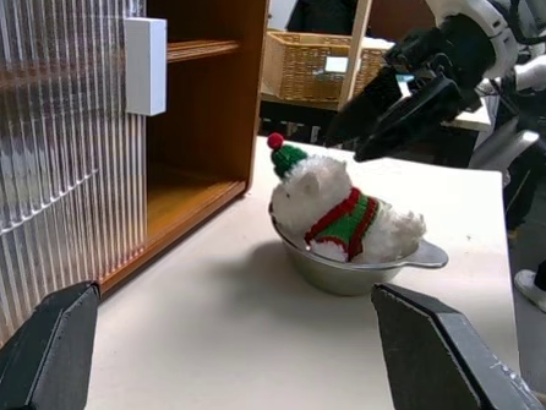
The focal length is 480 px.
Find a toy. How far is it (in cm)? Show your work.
Pixel: (345, 224)
Endpoints: (276, 169), (402, 258)
Size in the image = sqrt((402 - 276)**2 + (258 - 169)**2) = 154 px
True size ~ 12.1 cm
Depth = focal length * true size / size in the image = 480 * 12.1 / 154 = 37.7 cm
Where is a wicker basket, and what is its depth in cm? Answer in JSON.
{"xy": [296, 58], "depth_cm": 109.7}
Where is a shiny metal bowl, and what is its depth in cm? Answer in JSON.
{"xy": [337, 278], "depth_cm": 36.2}
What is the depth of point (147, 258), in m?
0.404
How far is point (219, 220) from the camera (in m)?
0.500
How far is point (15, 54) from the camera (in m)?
0.244
